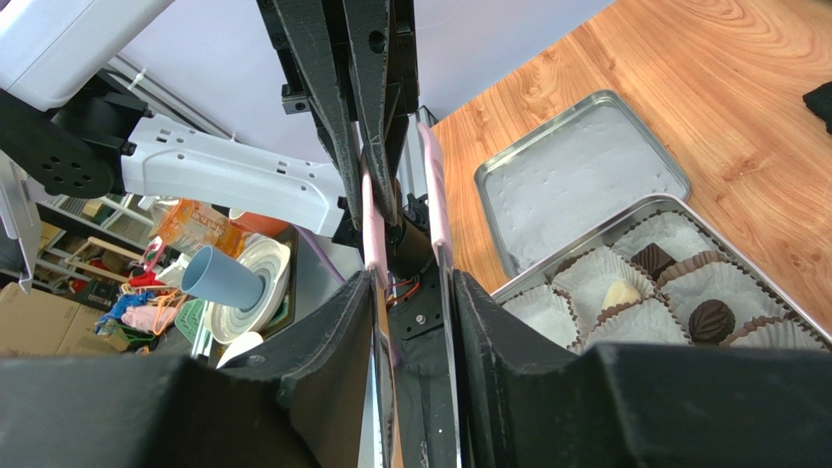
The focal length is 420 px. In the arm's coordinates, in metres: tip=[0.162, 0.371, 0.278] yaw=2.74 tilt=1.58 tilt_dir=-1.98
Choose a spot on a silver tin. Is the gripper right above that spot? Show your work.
Silver tin: at (660, 202)
Spot straight below the gripper: (617, 438)
Error right in the picture: about 0.094 m
Error up in the picture: about 0.156 m
Picture right, in the arm's axes = (cos(yaw), sin(yaw)) = (cos(2.74), sin(2.74)) = (-0.920, 0.391)
Picture up, in the arm's axes = (-sin(yaw), cos(yaw)) = (-0.391, -0.920)
Move = error right * picture right + error up * picture up = 0.094 * (-0.920, 0.391) + 0.156 * (-0.391, -0.920) = (-0.147, -0.107) m
Goal = tip + move = (0.162, 0.371) + (-0.147, -0.107) = (0.015, 0.264) m
Distance to move = sqrt((-0.147)^2 + (-0.107)^2) = 0.182 m
Lined up (within 0.02 m)? 0.182 >= 0.02, so no
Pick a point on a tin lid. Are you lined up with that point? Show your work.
Tin lid: at (590, 161)
Spot straight below the gripper: (617, 438)
Error right in the picture: about 0.057 m (measured in the arm's xy plane; from this camera angle, the point appears left of the landing spot)
Error up in the picture: about 0.263 m
Picture right, in the arm's axes = (cos(yaw), sin(yaw)) = (cos(2.74), sin(2.74)) = (-0.920, 0.391)
Picture up, in the arm's axes = (-sin(yaw), cos(yaw)) = (-0.391, -0.920)
Move = error right * picture right + error up * picture up = 0.057 * (-0.920, 0.391) + 0.263 * (-0.391, -0.920) = (-0.155, -0.220) m
Goal = tip + move = (0.162, 0.371) + (-0.155, -0.220) = (0.007, 0.151) m
Distance to move = sqrt((-0.155)^2 + (-0.220)^2) = 0.269 m
Lined up (within 0.02 m)? 0.269 >= 0.02, so no
